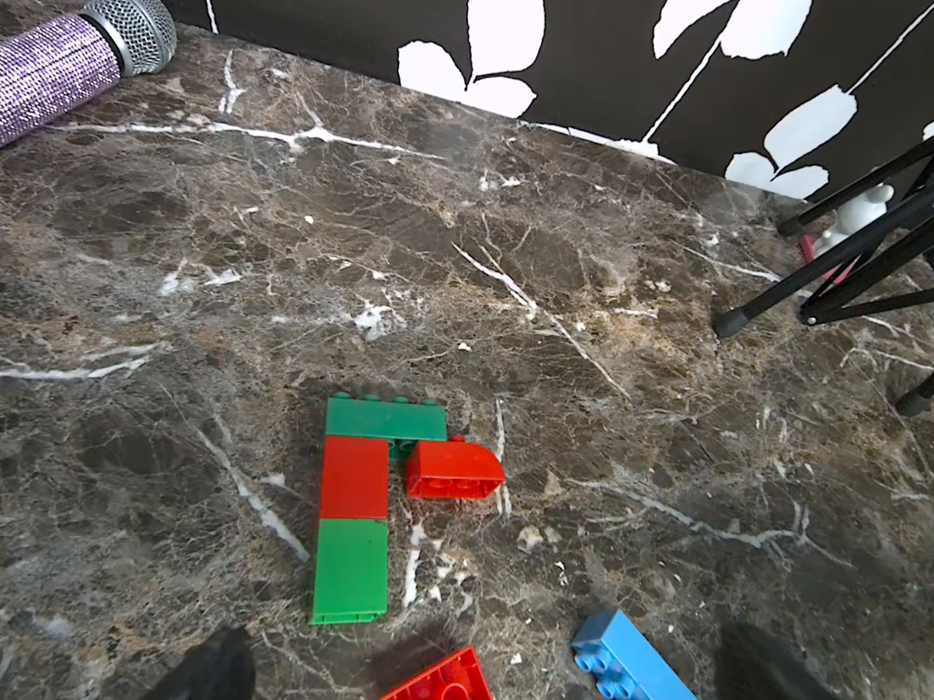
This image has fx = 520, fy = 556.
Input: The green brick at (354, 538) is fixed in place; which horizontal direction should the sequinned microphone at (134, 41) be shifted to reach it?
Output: right
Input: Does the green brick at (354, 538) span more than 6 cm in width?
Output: no
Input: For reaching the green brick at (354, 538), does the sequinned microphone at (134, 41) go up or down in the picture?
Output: down
